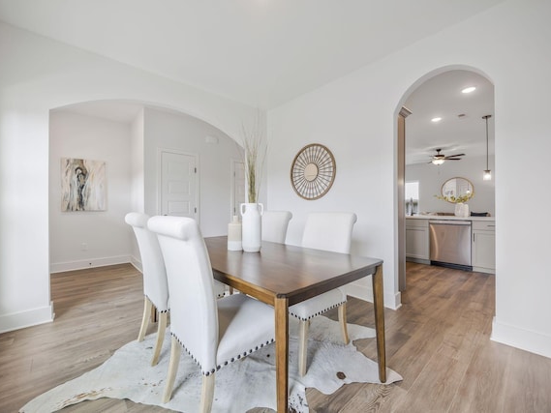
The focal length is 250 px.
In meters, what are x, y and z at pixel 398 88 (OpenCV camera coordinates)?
(1.24, -1.20, 2.57)

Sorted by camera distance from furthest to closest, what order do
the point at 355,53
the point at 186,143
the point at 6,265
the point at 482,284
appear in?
the point at 186,143, the point at 482,284, the point at 355,53, the point at 6,265

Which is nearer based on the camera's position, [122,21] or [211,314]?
[211,314]

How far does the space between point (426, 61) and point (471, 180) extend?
7.01 metres

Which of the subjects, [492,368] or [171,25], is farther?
[171,25]

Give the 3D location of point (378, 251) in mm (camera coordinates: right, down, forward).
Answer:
(1107, 495, 2749)

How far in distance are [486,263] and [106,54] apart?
575 centimetres

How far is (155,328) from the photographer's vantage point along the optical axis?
209cm

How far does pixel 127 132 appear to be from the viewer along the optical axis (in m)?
4.56

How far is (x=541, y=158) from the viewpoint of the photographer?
1853mm

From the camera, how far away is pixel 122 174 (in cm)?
450

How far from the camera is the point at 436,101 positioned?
378cm

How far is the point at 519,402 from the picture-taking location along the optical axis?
1389 millimetres

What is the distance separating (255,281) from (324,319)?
145cm

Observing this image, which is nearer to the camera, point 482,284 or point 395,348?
point 395,348

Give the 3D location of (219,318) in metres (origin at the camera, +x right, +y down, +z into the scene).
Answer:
(-0.30, 0.59, 1.29)

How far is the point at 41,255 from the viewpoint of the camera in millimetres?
2186

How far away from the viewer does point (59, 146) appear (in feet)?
12.7

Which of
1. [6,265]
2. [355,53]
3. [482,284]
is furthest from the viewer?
[482,284]

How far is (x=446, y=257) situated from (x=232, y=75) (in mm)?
4386

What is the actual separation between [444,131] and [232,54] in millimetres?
4742

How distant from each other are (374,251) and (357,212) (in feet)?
1.56

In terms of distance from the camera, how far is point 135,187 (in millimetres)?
4318
